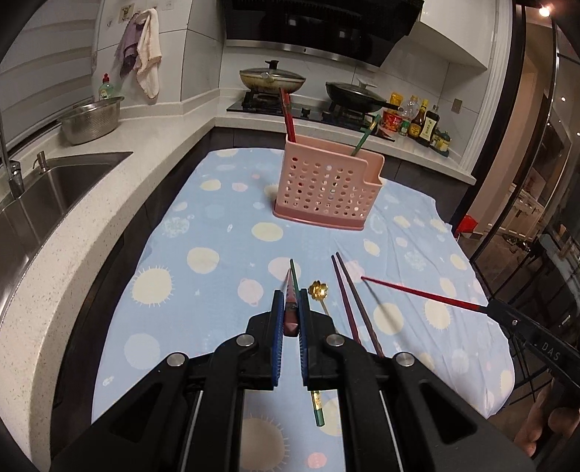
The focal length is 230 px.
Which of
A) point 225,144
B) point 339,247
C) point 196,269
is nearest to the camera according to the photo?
point 196,269

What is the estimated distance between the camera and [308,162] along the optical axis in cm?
35.5

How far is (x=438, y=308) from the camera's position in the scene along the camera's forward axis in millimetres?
321

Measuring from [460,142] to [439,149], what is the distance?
0.163 m

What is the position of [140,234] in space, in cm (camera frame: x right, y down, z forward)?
(-28.2, -0.4, 36.0)

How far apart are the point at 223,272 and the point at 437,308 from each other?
1.173ft

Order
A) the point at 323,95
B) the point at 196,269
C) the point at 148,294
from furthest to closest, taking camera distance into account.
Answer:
the point at 323,95
the point at 196,269
the point at 148,294

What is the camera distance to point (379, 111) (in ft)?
3.961

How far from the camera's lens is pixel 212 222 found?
1.247 ft

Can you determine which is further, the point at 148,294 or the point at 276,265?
the point at 276,265

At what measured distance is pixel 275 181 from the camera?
0.523 meters

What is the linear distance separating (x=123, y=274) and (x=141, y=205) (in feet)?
0.431

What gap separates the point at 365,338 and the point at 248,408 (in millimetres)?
171

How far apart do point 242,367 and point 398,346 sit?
280mm

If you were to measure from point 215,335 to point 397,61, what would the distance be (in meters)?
1.635

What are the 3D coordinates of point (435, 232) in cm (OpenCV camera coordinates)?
(37.9, -0.9, 50.4)

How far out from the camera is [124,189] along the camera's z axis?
314mm

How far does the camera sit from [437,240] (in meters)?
0.479

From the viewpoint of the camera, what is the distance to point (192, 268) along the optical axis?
0.302m

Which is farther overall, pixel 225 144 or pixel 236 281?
pixel 225 144

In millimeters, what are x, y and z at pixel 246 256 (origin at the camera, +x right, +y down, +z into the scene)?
(-65, 31, 339)

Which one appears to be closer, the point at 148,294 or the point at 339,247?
the point at 148,294

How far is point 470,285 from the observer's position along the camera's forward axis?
1.240 feet
